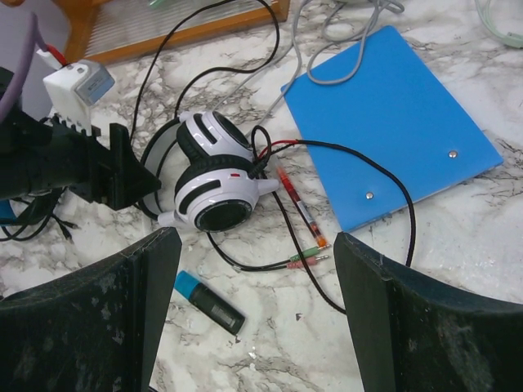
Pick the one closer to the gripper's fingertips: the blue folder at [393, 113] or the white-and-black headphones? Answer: the white-and-black headphones
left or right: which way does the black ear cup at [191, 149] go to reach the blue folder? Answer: right
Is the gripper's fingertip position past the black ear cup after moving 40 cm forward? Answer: yep
